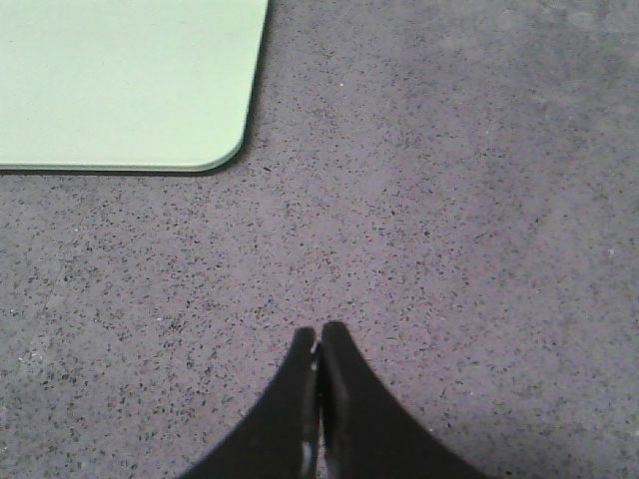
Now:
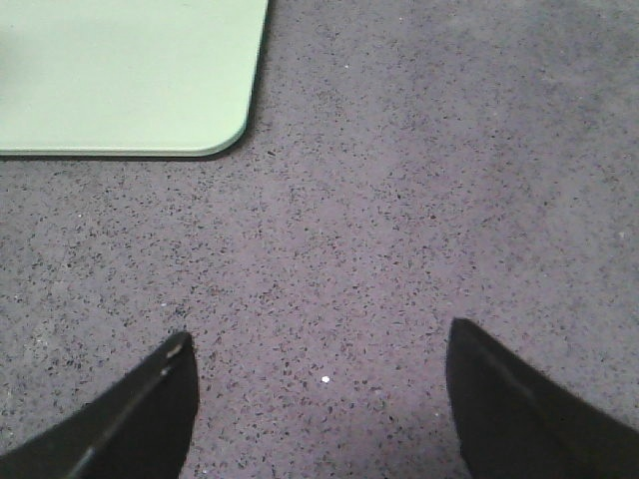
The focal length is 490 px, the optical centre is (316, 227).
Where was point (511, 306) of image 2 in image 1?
[504, 322]
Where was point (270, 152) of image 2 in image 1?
[266, 168]
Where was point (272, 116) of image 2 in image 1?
[268, 132]
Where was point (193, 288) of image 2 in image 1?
[188, 303]
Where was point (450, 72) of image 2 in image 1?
[443, 91]
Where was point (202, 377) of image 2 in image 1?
[197, 392]
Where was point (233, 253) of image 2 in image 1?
[228, 268]
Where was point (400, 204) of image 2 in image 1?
[394, 220]
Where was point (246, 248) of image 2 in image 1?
[241, 263]
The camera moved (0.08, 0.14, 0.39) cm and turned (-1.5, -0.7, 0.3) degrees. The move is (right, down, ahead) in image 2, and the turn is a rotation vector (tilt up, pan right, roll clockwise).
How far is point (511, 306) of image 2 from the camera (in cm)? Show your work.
Same point in image 1: (504, 322)
Lens distortion: small
Without the rotation = (504, 322) rotated by (1.5, 0.7, -0.3) degrees = (510, 308)
Parallax in y = 308 − 306 = 2 px, too small to triangulate
Estimated depth ≈ 28.0 cm
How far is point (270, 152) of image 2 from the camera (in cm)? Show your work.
Same point in image 1: (266, 168)
Lens distortion: small
Without the rotation = (266, 168) rotated by (1.5, 0.7, -0.3) degrees = (272, 155)
Parallax in y = 155 − 152 = 3 px, too small to triangulate
Estimated depth ≈ 35.9 cm
